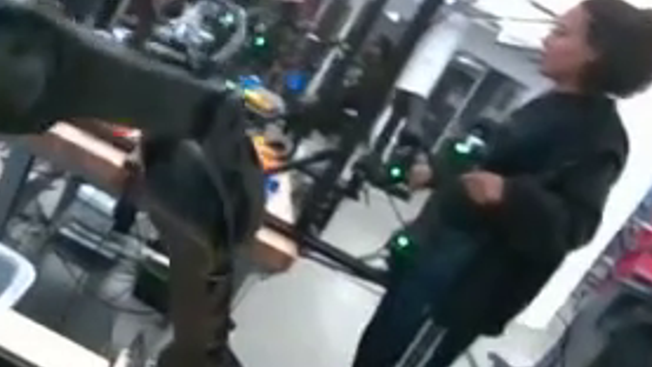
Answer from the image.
How far does the surface at 121,361 sit from the surface at 481,307? Use a full sentence.
The distance of the surface at 481,307 from the surface at 121,361 is about 1.31 m.
the surface at 8,354 further than 2 m from cam
Reply YES or NO.
NO
Farther one, the surface at 481,307 or the surface at 509,361? Use a full sentence.
Depth comparison of the surface at 481,307 and the surface at 509,361: the farther is the surface at 509,361.
Quick check: how far is the surface at 509,361 from the surface at 130,267? Use a full sentence.
The real-world distance between the surface at 509,361 and the surface at 130,267 is approximately 1.39 m.
Which sits further from the lens, the surface at 130,267 or the surface at 15,201? Use a full sentence.
Out of the surface at 15,201 and the surface at 130,267, the one further from the camera is the surface at 130,267.
How far off is the surface at 121,361 from whoever took this picture? Use a full sentence.
From where the picture was taken, the surface at 121,361 is about 0.87 m away.
